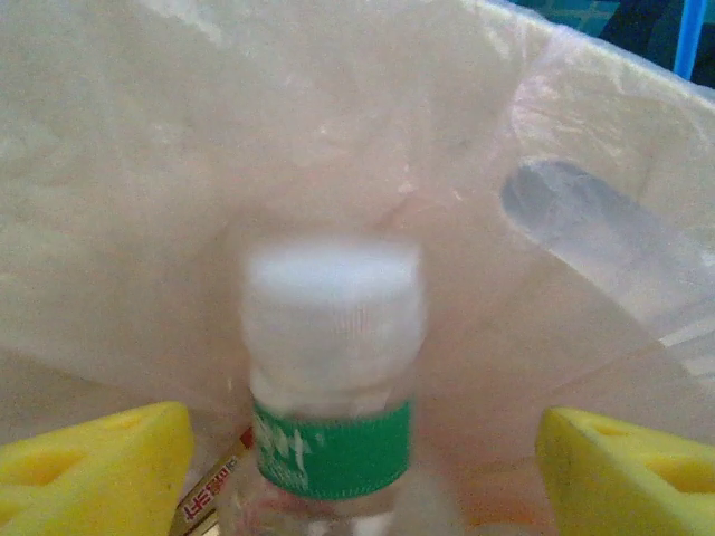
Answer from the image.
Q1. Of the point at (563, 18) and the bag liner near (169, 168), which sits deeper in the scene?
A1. the point at (563, 18)

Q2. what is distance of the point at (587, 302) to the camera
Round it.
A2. 13 cm

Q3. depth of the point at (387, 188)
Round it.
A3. 13 cm

